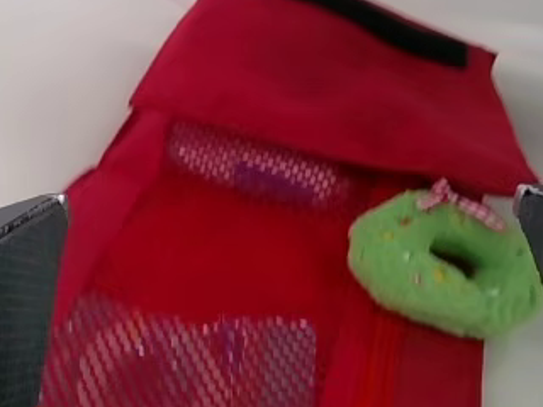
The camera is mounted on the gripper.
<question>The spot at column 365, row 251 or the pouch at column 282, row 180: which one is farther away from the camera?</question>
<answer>The pouch at column 282, row 180</answer>
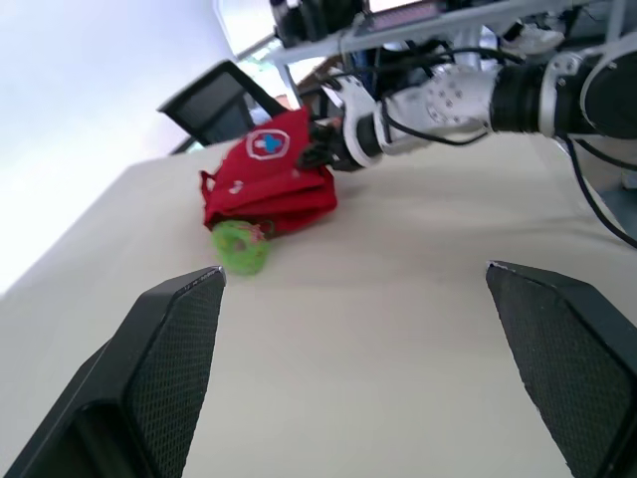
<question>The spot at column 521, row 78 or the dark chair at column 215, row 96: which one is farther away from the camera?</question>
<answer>The dark chair at column 215, row 96</answer>
